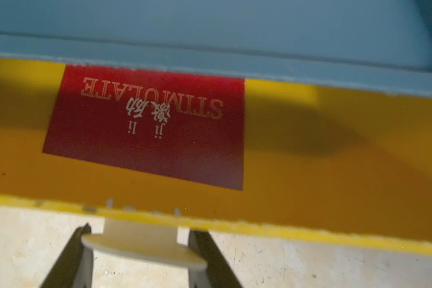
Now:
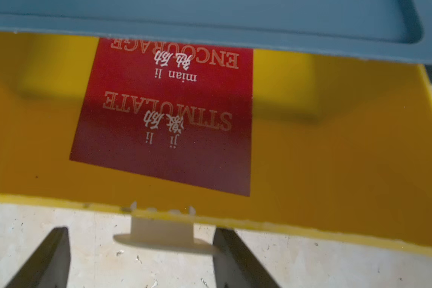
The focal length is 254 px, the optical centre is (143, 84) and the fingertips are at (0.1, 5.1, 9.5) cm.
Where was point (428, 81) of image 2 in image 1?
out of view
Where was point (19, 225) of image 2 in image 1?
out of view
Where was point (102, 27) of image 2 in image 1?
[50, 49]
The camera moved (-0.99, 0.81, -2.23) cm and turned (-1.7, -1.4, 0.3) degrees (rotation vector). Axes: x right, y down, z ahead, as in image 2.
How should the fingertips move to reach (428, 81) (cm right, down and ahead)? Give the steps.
Same point in image 1: out of view, so can't triangulate
Depth ≈ 9.1 cm
Right of the camera = (x - centre x) * depth / focal length = (428 - 143) * 9.1 / 254 = 10.2 cm
Down from the camera = (y - centre y) * depth / focal length = (81 - 84) * 9.1 / 254 = -0.1 cm
Offset = (right, down, depth) - fingertips = (10.2, -0.1, 9.1) - (0.1, 5.1, 9.5) = (10.1, -5.2, -0.4) cm
If I closed now, would that point be between the fingertips? no
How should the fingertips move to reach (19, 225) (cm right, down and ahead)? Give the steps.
Same point in image 1: out of view, so can't triangulate
Depth ≈ 26.9 cm
Right of the camera ≈ -13.2 cm
Down from the camera ≈ 13.8 cm
Offset = (right, down, depth) - fingertips = (-13.2, 13.8, 26.9) - (0.1, 5.1, 9.5) = (-13.3, 8.7, 17.4) cm
If I closed now, would that point be between the fingertips? no
